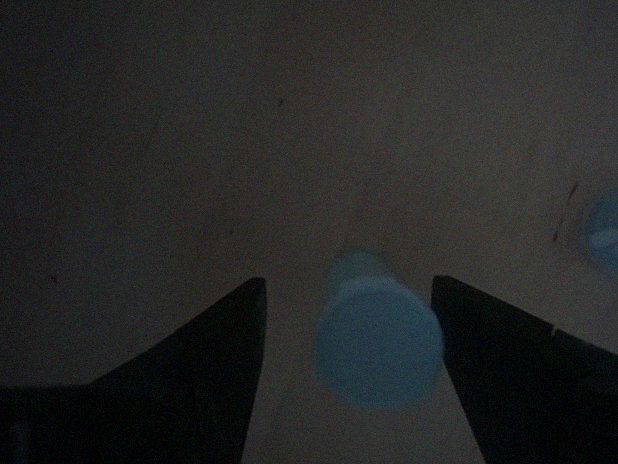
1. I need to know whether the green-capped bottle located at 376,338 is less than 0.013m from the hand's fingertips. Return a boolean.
false
